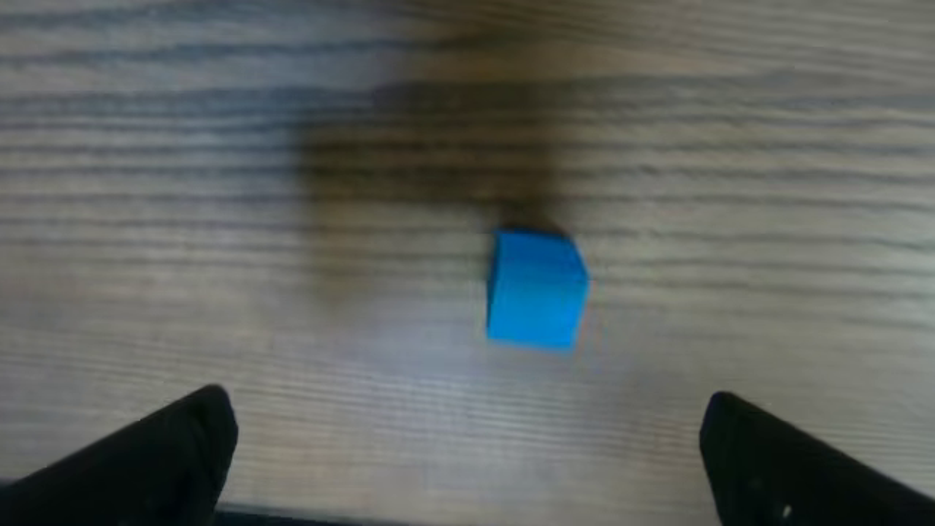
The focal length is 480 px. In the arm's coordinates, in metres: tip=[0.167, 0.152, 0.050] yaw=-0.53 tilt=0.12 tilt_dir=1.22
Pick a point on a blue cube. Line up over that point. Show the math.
Blue cube: pixel (536, 290)
Spot straight below the gripper: (473, 281)
Gap right in the picture ≈ 0.019 m
Gap up in the picture ≈ 0.010 m
Picture right, in the arm's axes = (cos(yaw), sin(yaw)) = (cos(-0.53), sin(-0.53)) = (0.863, -0.506)
Picture up, in the arm's axes = (-sin(yaw), cos(yaw)) = (0.506, 0.863)
Move = gap right × picture right + gap up × picture up = 0.019 × (0.863, -0.506) + 0.010 × (0.506, 0.863) = (0.021, -0.001) m
New position = tip + move = (0.167, 0.152) + (0.021, -0.001) = (0.188, 0.151) m
Length of the move = √(0.021² + (-0.001)²) = 0.021 m
Lined up already (within 0.02 m)? 0.021 ≥ 0.02, so no
